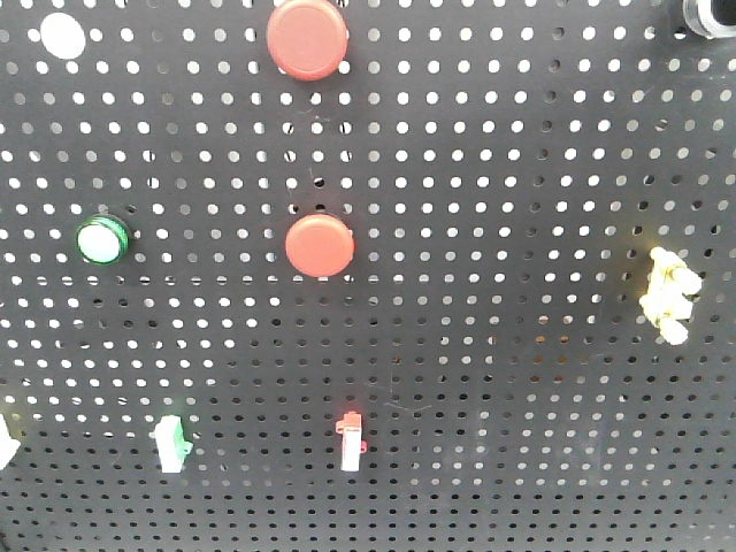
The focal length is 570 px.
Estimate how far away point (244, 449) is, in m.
0.41
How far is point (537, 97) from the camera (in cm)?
30.7
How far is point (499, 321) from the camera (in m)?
0.37
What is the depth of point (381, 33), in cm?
29.3
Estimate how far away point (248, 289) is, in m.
0.36
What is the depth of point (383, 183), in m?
0.33
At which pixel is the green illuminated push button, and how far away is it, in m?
(101, 240), 0.328 m
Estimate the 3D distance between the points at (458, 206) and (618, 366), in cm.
16.6
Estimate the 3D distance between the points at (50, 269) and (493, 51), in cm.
29.2
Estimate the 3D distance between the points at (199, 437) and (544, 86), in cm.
32.7
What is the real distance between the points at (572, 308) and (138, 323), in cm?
28.2
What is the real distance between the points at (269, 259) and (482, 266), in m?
0.13
